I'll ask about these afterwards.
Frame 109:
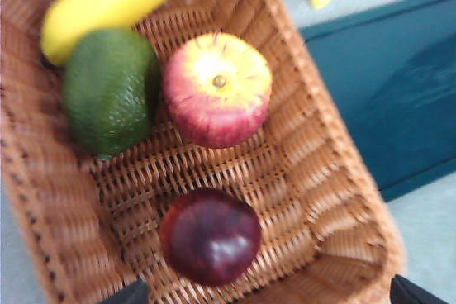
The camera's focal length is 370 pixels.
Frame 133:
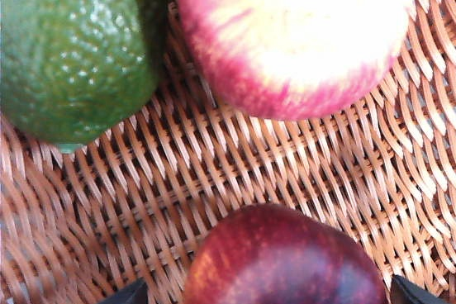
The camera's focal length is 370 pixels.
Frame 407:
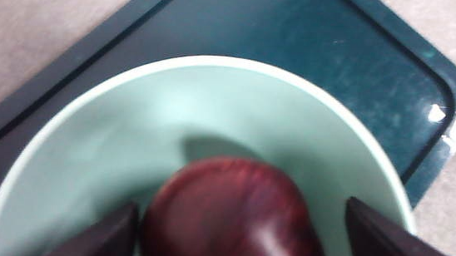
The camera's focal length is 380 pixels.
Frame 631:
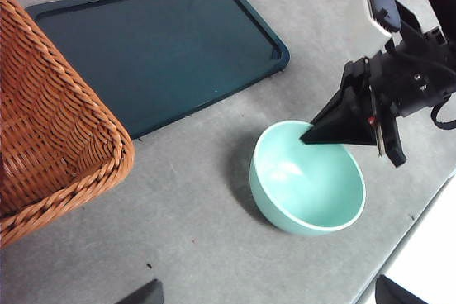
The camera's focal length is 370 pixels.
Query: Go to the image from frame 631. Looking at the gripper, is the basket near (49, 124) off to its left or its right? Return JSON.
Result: {"answer": "left"}
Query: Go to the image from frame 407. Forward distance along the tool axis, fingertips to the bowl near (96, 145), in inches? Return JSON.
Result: {"answer_in": 0.6}
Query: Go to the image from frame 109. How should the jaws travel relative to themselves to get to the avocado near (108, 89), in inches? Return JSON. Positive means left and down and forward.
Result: {"left_in": 3.8, "down_in": -2.1, "forward_in": 5.0}
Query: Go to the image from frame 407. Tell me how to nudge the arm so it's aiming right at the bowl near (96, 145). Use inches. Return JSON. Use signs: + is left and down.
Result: {"left_in": 2.0, "down_in": -0.7}
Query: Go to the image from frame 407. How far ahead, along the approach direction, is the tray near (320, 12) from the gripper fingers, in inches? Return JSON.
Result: {"answer_in": 4.0}
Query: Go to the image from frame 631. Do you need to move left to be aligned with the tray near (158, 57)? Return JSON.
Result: {"answer": true}
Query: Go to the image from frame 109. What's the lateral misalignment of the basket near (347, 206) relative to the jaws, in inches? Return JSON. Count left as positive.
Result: {"left_in": -2.0}
